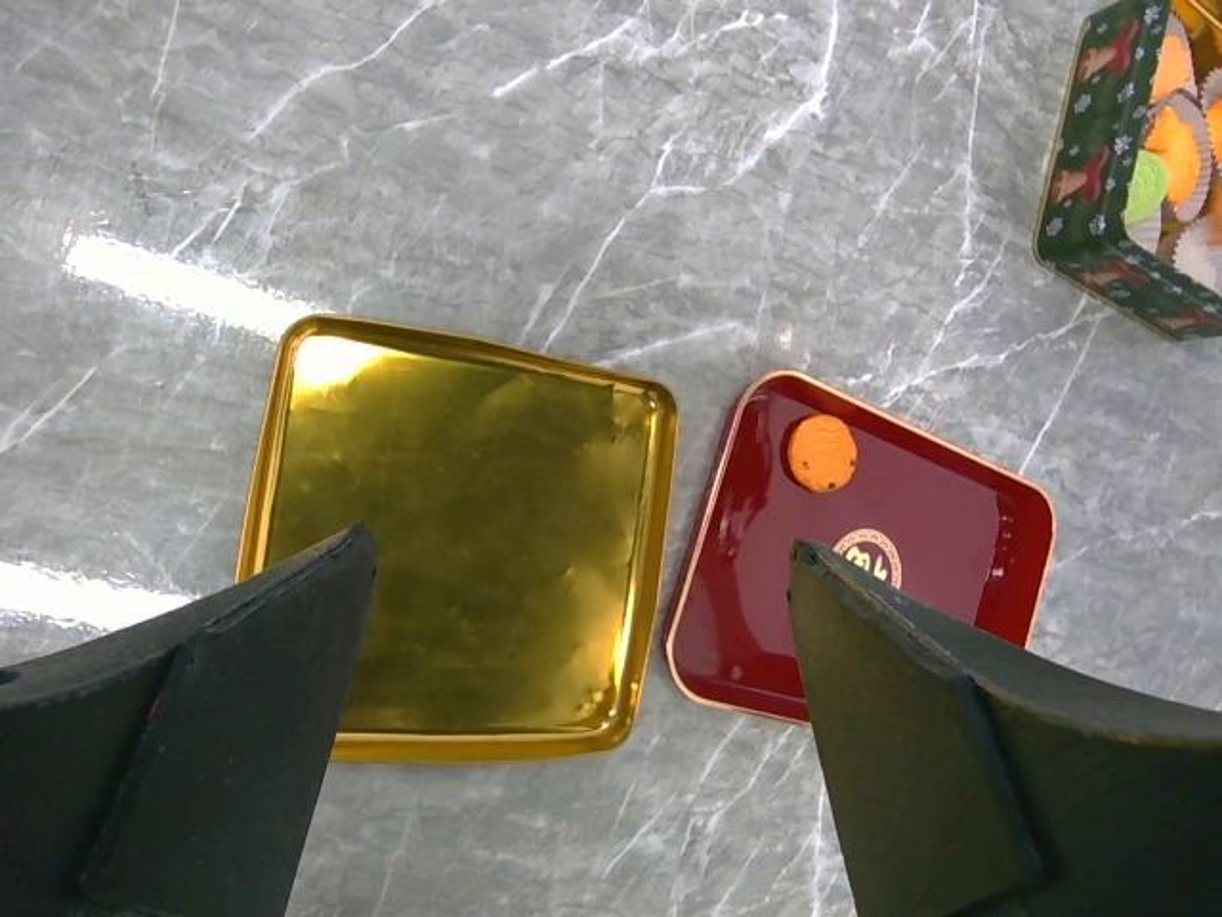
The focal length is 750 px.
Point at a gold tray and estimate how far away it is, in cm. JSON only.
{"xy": [506, 472], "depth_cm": 33.3}
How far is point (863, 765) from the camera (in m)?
0.104
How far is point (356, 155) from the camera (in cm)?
30.4
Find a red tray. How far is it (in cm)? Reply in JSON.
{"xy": [944, 524], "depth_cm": 43.5}
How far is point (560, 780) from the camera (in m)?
0.350
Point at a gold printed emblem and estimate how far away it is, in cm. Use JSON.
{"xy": [867, 549], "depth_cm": 41.4}
